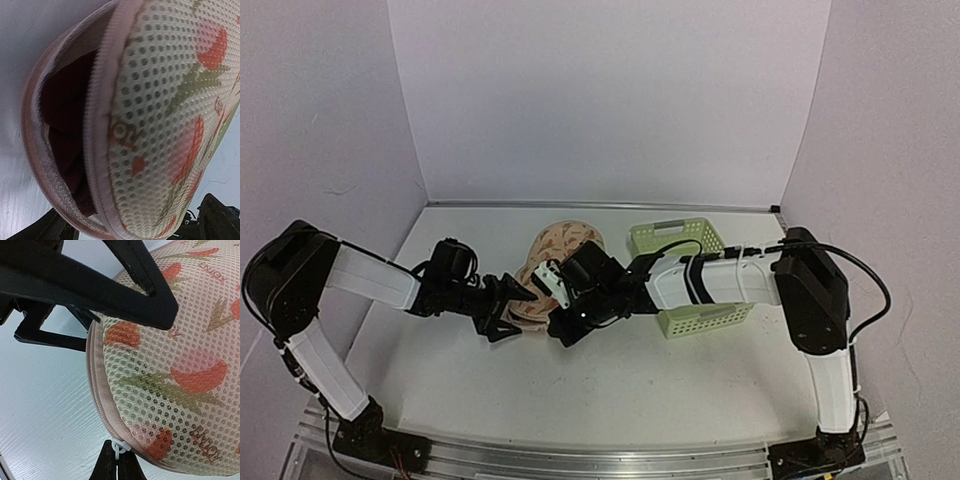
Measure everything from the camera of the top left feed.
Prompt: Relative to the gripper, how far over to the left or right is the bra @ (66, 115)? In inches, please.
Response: 1 in to the left

